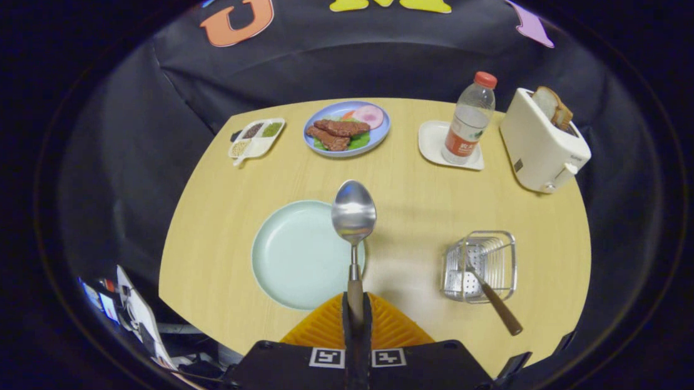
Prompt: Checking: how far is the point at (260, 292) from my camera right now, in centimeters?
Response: 30.8 cm

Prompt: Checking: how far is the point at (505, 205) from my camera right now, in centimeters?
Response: 30.2 cm

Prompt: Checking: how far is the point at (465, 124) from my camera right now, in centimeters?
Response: 26.0 cm

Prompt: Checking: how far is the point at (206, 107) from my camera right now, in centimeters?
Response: 70.4 cm

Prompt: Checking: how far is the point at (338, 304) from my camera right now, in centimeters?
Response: 11.4 cm

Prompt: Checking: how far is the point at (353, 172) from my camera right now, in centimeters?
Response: 40.5 cm

